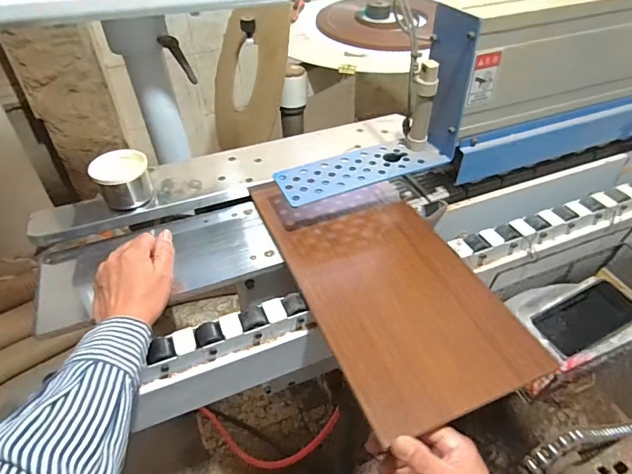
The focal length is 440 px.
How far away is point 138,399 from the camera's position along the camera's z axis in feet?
1.498

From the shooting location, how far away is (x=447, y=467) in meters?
0.362

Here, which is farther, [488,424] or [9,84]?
[9,84]

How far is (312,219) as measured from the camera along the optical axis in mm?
590

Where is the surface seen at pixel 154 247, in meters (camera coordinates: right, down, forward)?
(-0.182, 0.012, 0.490)

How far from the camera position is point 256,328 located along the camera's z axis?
1.545 ft

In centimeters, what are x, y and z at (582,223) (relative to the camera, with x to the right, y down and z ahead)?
(37.5, -1.9, 61.4)

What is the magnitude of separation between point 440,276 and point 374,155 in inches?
7.70

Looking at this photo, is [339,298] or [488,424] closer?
[339,298]

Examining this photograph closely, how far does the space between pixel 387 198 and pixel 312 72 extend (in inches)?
24.34

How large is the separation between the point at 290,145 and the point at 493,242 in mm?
339

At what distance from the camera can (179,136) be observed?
75.4 cm

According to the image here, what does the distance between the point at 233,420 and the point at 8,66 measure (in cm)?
153.5

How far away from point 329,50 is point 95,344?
0.944 metres

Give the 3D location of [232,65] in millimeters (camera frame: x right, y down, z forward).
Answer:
(-254, -522, 1329)

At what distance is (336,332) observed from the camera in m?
0.445

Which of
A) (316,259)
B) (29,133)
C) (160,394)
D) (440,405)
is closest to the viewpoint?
(440,405)

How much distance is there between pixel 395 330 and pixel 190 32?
206.1 cm

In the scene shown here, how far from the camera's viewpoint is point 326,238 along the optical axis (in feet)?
1.840

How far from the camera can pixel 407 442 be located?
0.361 meters

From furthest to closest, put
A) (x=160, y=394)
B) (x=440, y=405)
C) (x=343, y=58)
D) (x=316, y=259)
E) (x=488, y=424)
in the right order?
(x=488, y=424) > (x=343, y=58) > (x=316, y=259) > (x=160, y=394) > (x=440, y=405)

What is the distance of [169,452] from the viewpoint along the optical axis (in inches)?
50.48

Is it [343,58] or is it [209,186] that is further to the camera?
[343,58]
